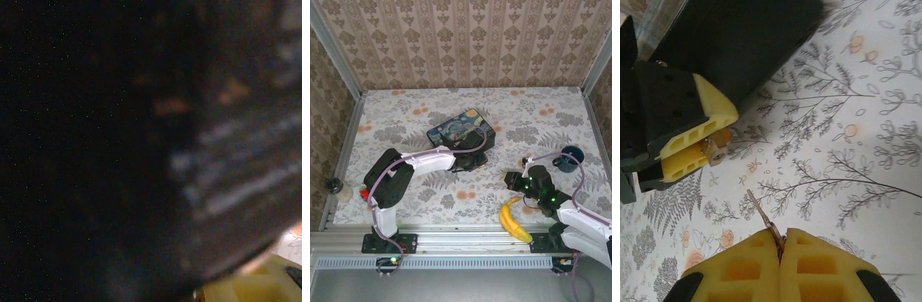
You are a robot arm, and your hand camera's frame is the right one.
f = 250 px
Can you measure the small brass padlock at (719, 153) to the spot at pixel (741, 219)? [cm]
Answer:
7.5
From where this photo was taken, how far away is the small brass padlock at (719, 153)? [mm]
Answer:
172
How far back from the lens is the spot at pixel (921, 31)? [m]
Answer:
0.148
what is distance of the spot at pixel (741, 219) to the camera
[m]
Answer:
0.217
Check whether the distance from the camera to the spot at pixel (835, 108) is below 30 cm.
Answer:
Yes
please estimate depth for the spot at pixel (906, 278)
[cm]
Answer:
12.2
